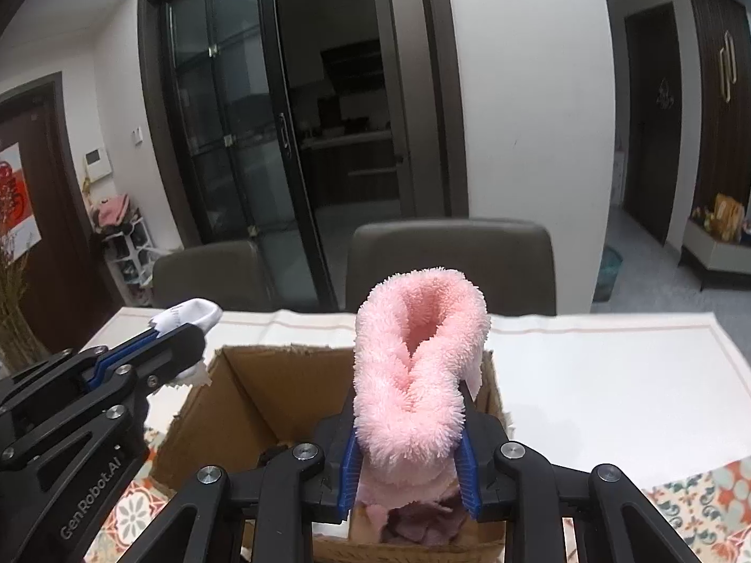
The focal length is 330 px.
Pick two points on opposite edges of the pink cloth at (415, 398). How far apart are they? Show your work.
Real size: about 3.3 cm
Edges: (355, 396), (462, 400)
Apparent size = sqrt((462 - 355)^2 + (400 - 396)^2) = 107 px
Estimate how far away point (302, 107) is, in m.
2.973
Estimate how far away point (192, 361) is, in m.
0.122
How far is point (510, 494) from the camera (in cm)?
6.3
